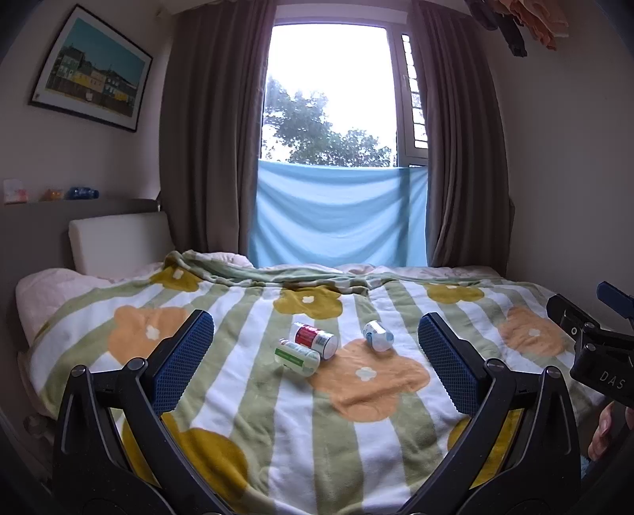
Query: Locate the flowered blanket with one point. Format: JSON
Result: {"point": [277, 416]}
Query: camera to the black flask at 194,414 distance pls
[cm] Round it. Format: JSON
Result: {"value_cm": null}
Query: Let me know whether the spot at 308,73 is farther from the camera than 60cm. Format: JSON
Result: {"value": true}
